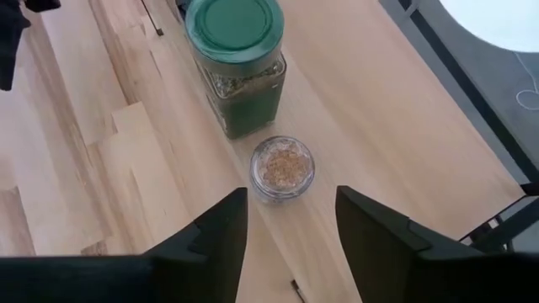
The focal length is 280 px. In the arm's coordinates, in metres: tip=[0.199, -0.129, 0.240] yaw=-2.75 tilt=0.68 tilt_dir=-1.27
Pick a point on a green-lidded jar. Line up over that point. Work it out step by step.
Green-lidded jar: at (234, 28)
Spot straight below the gripper: (271, 219)
Error right in the image: about -0.027 m
Error up in the image: about 0.076 m
Image right, in the arm's axes = (cos(yaw), sin(yaw)) = (cos(-2.75), sin(-2.75)) = (-0.924, -0.382)
Image up, in the arm's axes = (-sin(yaw), cos(yaw)) = (0.382, -0.924)
Move = error right * image right + error up * image up = -0.027 * (-0.924, -0.382) + 0.076 * (0.382, -0.924) = (0.054, -0.060) m
New position = tip + move = (0.199, -0.129) + (0.054, -0.060) = (0.253, -0.189) m
Length of the move = sqrt(0.054^2 + (-0.060)^2) = 0.081 m
Lined up already (within 0.02 m)? 0.081 >= 0.02, so no
